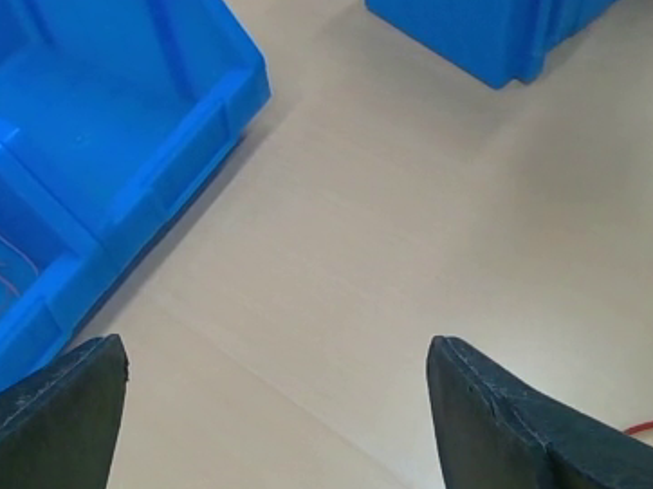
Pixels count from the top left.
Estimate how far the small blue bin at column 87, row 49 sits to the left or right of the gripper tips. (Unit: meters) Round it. 0.15 meters left, roughly.
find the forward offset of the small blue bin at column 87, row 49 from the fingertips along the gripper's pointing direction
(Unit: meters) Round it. Approx. 0.36 meters.
